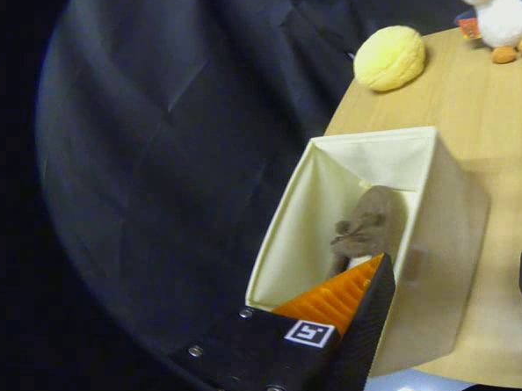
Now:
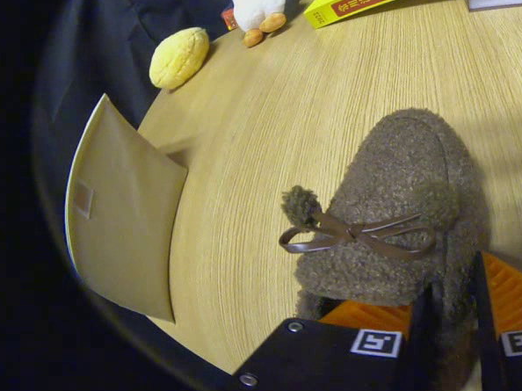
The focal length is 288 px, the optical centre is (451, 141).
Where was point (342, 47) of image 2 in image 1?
out of view
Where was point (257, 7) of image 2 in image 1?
[516, 25]
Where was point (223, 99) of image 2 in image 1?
[508, 122]
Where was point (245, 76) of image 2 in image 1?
out of view
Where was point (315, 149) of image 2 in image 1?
out of view
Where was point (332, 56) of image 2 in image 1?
out of view
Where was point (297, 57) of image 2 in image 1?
out of view
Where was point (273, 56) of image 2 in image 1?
out of view
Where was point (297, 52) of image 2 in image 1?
out of view
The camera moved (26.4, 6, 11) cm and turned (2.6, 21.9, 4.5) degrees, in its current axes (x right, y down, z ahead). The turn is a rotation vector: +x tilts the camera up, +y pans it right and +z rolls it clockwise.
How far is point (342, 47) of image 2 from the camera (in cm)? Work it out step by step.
Same point in image 1: out of view, so can't triangulate
Depth by eye ≈ 33.2 cm
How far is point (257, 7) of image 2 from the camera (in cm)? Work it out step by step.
Same point in image 1: (516, 25)
Lens distortion: too large to triangulate
Depth by eye ≈ 37.9 cm
